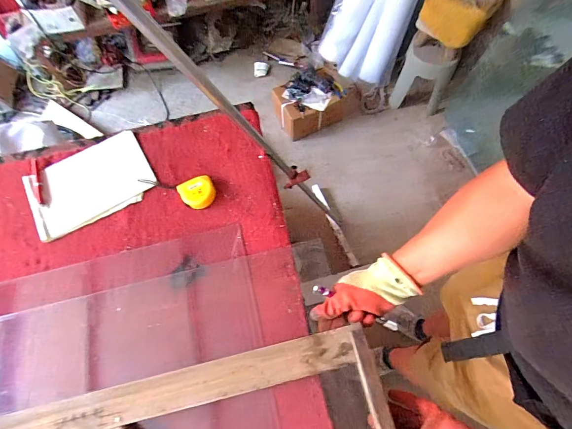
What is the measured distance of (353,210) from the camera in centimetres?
155.6

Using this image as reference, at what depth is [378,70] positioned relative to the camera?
196.2cm

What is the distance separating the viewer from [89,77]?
6.555 ft

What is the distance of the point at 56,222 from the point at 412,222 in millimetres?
1412

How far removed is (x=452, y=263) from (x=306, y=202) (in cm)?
106.5

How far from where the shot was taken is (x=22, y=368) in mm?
562

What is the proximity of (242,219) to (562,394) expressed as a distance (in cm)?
53.7

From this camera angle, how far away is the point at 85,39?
183.9 centimetres

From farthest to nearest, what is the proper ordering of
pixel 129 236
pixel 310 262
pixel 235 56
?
pixel 235 56, pixel 310 262, pixel 129 236

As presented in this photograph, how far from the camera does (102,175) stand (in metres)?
0.70

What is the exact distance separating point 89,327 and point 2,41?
7.873 ft

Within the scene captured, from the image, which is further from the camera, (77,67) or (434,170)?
(77,67)

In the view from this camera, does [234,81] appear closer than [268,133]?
No

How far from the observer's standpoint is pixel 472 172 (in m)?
1.68

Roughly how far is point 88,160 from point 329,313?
0.65 meters

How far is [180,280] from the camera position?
0.60m

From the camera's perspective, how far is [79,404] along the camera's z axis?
51.1 cm

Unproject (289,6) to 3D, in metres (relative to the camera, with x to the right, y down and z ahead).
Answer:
(0.025, -1.429, 2.114)

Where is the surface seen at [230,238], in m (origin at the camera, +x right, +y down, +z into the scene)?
(-0.116, 0.050, 0.638)

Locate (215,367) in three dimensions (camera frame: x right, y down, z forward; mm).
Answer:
(-120, 258, 521)

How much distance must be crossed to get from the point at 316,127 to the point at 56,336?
151.4cm

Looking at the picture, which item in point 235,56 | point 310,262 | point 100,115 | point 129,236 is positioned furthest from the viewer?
point 235,56

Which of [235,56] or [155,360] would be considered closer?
[155,360]
